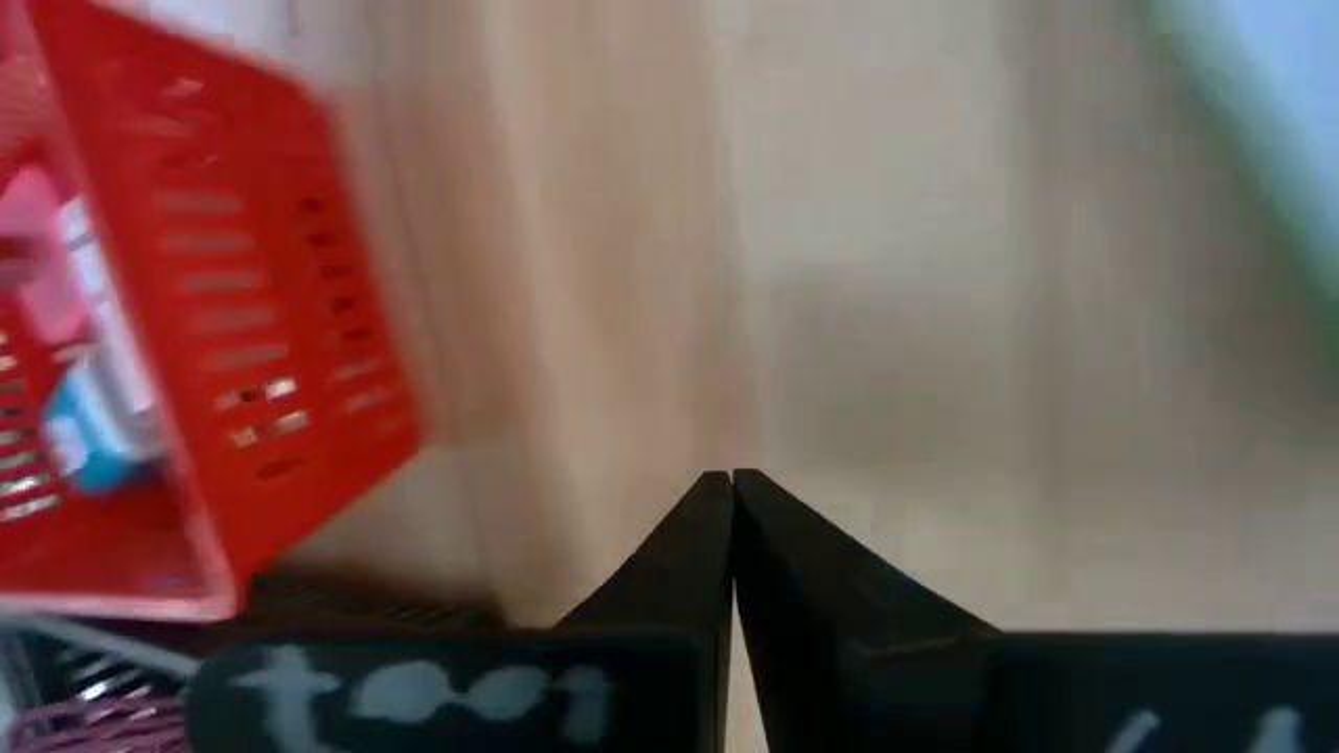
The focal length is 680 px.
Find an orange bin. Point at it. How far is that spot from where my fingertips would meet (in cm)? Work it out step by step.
Where the fingertips would meet: at (737, 502), depth ≈ 11.0 cm
Orange bin: at (183, 139), depth ≈ 12.0 cm
Ahead = object depth − fingertip depth = 12.0 − 11.0 = 1.0 cm
Right of the fingertips ≈ -9.8 cm
Down from the fingertips ≈ -6.3 cm
Straight-line distance = √(ahead² + right² + down²) = √(1.0² + (-9.8)² + (-6.3)²) = 11.7 cm
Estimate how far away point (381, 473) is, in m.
0.147
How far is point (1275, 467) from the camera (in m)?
0.082
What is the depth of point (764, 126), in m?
0.103
